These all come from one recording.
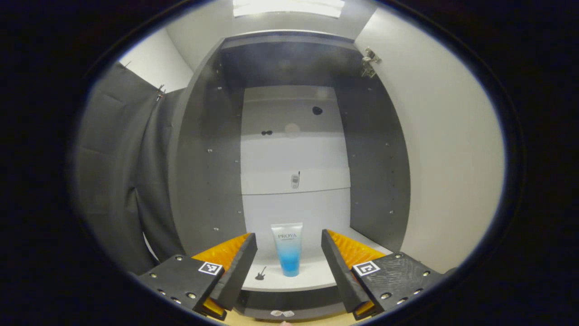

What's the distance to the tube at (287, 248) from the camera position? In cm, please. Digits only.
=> 20.7
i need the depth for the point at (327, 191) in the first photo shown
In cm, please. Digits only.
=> 45.0
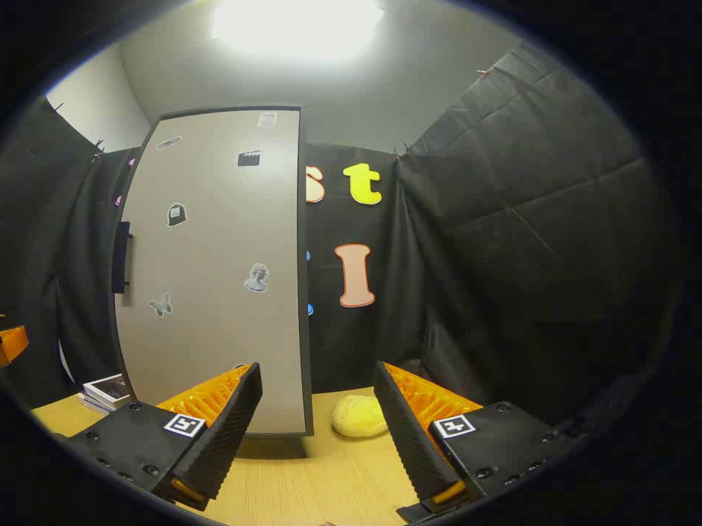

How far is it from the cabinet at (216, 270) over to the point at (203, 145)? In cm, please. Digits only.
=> 30.2
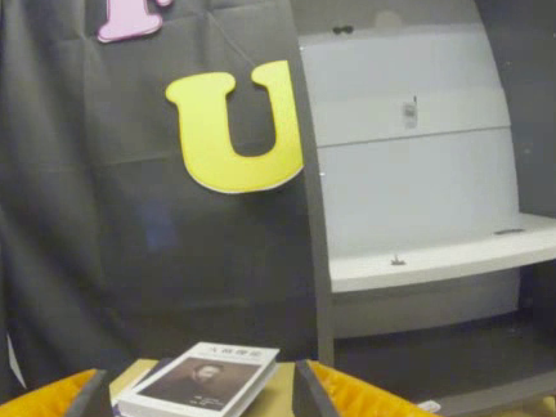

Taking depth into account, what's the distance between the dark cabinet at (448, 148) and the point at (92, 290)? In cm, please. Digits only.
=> 89.9
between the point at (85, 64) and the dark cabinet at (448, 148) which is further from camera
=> point at (85, 64)
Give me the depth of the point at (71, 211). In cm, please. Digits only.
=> 94.4
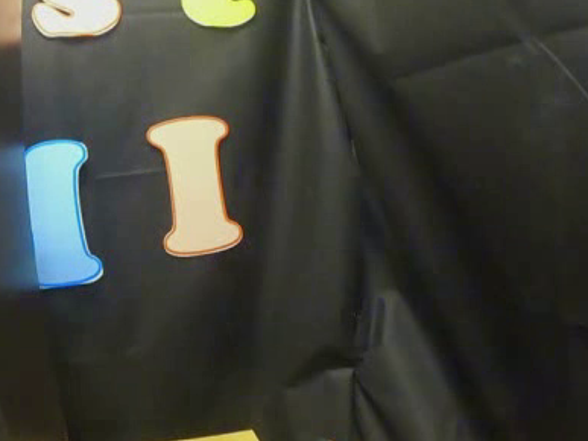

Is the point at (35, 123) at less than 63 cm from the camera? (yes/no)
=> no
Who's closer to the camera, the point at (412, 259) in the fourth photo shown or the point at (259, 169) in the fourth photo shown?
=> point at (412, 259) in the fourth photo shown
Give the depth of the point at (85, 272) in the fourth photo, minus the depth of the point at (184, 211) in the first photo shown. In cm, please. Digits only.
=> 67.9
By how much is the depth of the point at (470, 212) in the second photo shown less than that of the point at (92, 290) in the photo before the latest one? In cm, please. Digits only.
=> 30.1
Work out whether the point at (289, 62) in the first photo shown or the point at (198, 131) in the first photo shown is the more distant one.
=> point at (289, 62) in the first photo shown
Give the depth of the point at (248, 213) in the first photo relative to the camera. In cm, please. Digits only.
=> 42.5
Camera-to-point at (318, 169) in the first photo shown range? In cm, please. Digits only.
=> 46.1
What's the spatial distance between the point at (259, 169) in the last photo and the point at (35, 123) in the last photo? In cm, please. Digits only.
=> 45.9
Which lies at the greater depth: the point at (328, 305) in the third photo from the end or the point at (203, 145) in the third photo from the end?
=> point at (328, 305) in the third photo from the end
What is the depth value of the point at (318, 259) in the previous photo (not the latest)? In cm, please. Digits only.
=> 41.4
